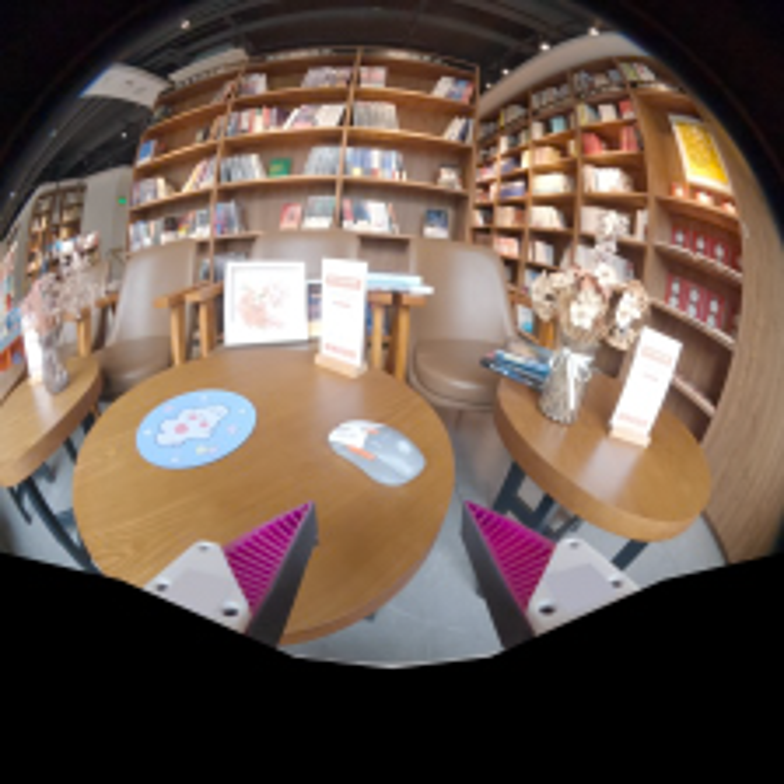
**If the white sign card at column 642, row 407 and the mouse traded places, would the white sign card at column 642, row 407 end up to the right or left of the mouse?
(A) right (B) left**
B

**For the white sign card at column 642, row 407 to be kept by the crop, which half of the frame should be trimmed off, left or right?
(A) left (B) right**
A

